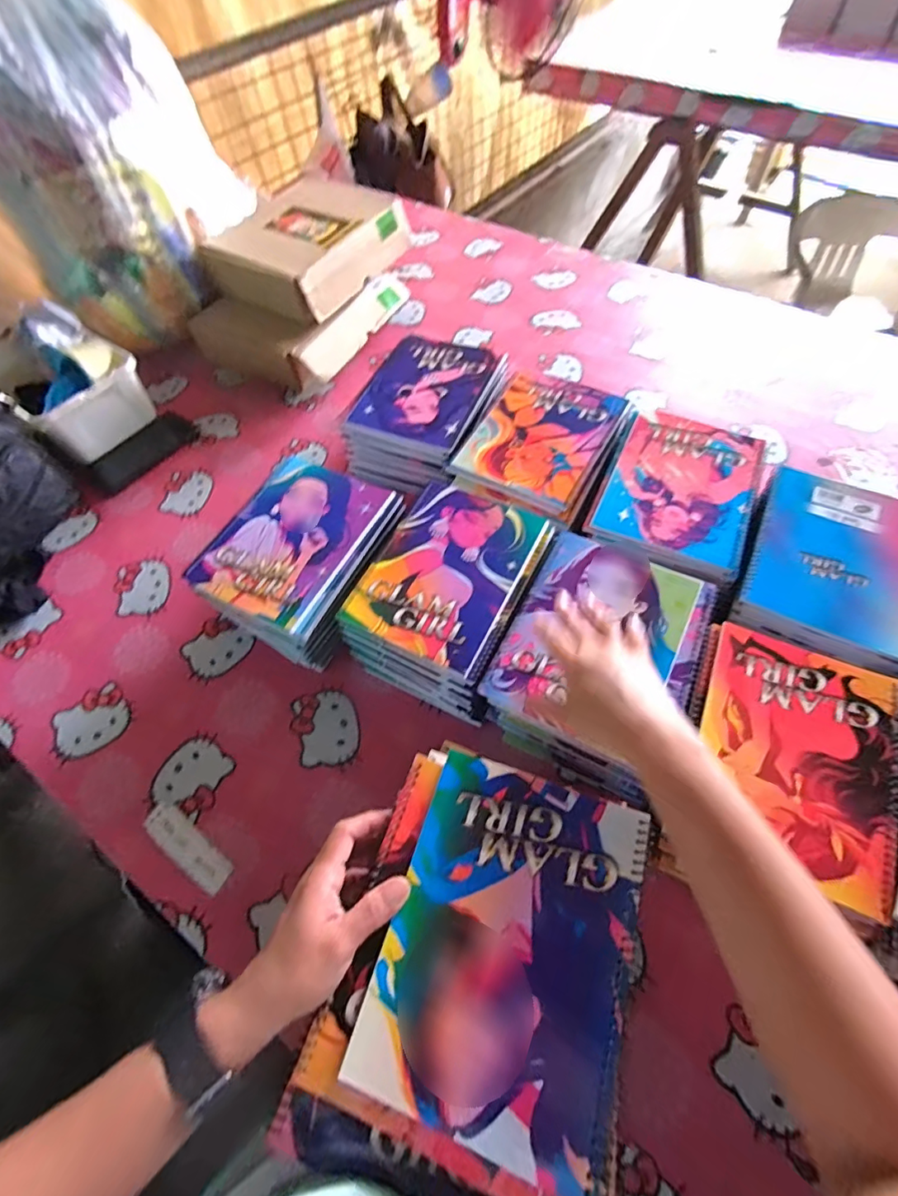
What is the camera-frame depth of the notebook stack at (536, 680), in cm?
49.8
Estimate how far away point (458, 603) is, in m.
0.508
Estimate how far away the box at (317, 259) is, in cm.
83.1
